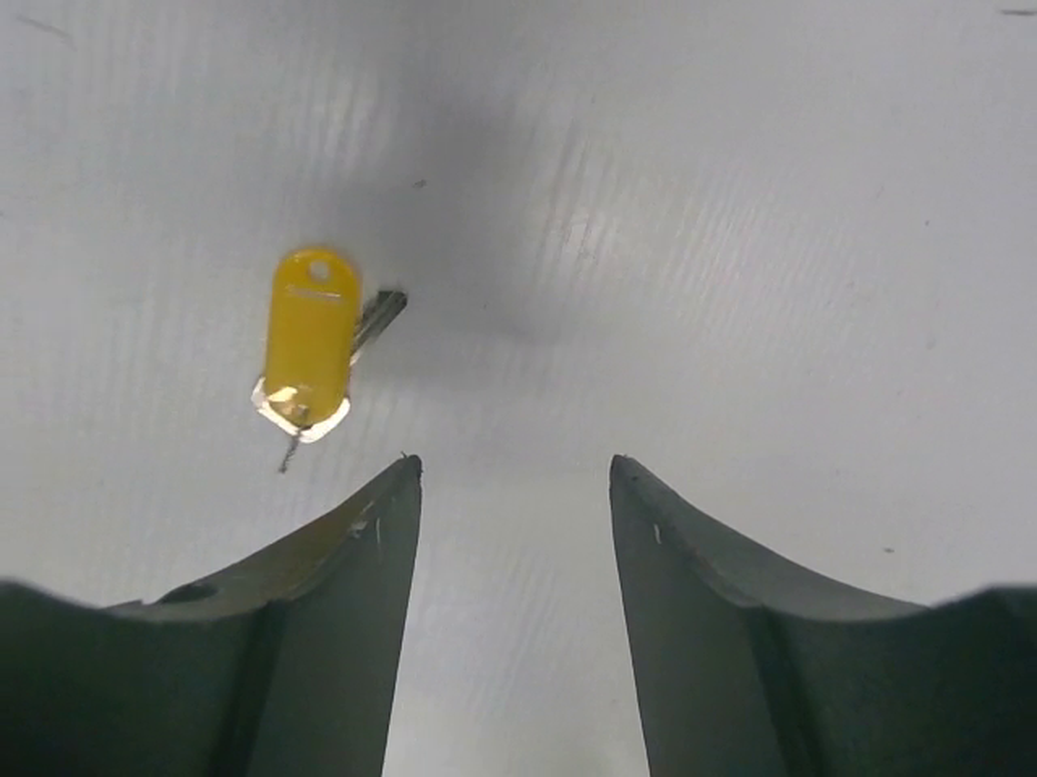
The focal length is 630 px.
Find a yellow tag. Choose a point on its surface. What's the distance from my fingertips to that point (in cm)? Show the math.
Where the fingertips would meet: at (514, 471), depth ≈ 14.9 cm
Yellow tag: at (300, 392), depth ≈ 17.3 cm
Ahead = object depth - fingertip depth = 17.3 - 14.9 = 2.4 cm
Right of the fingertips ≈ -5.9 cm
Down from the fingertips ≈ -1.9 cm
Distance = √(ahead² + right² + down²) = √(2.4² + (-5.9)² + (-1.9)²) = 6.6 cm
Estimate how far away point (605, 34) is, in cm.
15.1
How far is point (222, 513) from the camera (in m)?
0.190
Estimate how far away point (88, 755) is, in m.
0.041
